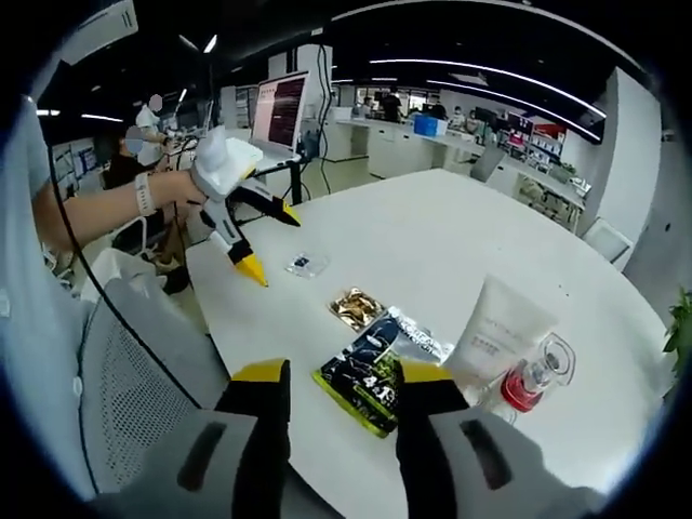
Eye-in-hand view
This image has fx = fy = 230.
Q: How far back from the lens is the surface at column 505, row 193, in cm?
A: About 180.8 centimetres.
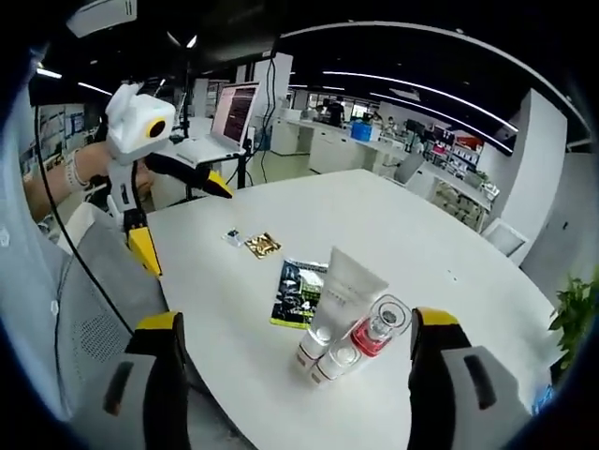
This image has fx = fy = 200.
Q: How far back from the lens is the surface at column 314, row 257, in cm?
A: About 43.6 centimetres.
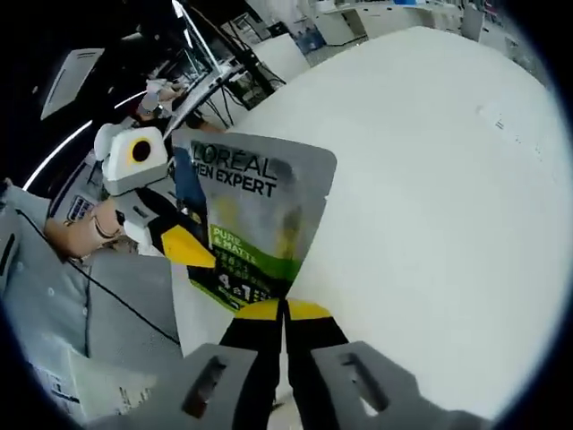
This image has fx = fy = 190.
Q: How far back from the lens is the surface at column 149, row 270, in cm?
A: About 29.7 centimetres.
